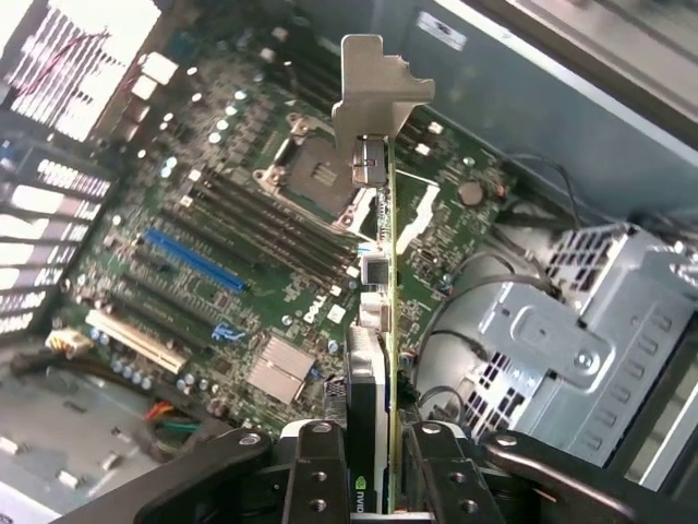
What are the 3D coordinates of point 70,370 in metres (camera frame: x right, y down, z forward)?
(-0.217, 0.081, 0.332)

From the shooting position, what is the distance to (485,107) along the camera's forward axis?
0.306 m

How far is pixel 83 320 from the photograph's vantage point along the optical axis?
35.8cm

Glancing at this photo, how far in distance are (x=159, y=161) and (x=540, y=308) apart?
31.7 centimetres

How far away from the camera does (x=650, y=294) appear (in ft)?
0.946

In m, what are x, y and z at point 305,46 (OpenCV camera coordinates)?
(-0.035, -0.184, 0.355)

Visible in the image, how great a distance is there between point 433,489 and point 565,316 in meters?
0.247

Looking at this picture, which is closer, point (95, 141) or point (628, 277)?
point (628, 277)

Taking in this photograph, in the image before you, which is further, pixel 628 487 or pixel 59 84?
pixel 59 84

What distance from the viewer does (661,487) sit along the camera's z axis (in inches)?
8.82

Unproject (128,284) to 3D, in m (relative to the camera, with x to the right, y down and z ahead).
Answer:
(-0.185, 0.015, 0.358)

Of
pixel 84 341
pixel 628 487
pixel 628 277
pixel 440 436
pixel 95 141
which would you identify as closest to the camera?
pixel 628 487

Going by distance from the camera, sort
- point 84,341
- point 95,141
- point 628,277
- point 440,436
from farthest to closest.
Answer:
point 84,341 > point 95,141 > point 628,277 > point 440,436

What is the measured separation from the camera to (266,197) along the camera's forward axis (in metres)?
0.359

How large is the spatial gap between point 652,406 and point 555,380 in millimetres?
68

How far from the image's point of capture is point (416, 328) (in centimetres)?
36.6

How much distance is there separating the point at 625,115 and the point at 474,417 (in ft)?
0.793

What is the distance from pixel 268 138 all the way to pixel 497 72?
188 mm

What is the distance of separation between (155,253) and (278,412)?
6.65 inches

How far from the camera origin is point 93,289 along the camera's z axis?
35.8cm

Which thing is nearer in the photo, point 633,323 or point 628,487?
point 628,487

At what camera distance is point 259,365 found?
0.355 m

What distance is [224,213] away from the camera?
1.175ft
